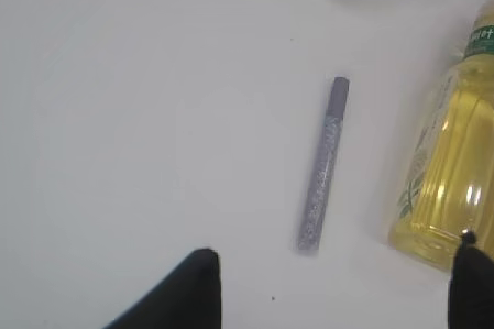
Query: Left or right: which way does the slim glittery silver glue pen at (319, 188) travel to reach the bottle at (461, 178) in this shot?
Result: right
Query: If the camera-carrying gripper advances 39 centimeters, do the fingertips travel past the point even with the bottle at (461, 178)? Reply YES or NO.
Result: YES
